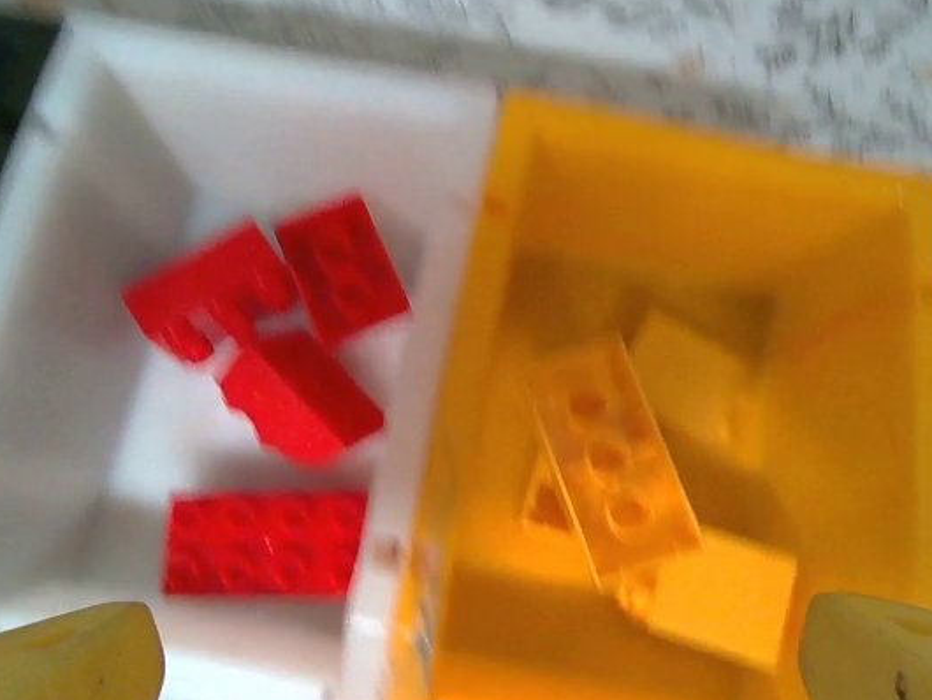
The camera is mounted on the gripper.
Operator: Swinging the camera to the right, is the orange-yellow container located at x=790, y=259 lost from view earlier or later than the middle of the current shot?
Robot: Later
Operator: Which border of the frame, left or right, lies nearest the white container located at x=58, y=430?
Robot: Left
Operator: If someone looks at this photo as it is, which side, left or right, should they search for the white container located at x=58, y=430?
Robot: Left
